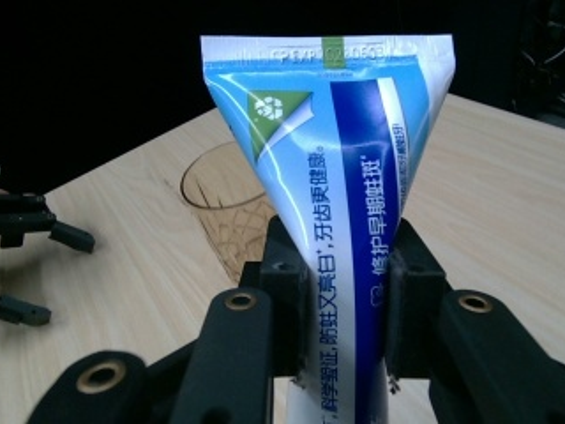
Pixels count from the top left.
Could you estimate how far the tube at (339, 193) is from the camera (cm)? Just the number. 8.0
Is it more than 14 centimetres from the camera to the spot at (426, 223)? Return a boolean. True
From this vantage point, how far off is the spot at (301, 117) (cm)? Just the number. 8.1
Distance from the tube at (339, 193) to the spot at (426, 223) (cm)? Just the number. 26.6
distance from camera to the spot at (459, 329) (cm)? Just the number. 6.3
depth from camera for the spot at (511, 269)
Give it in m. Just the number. 0.272
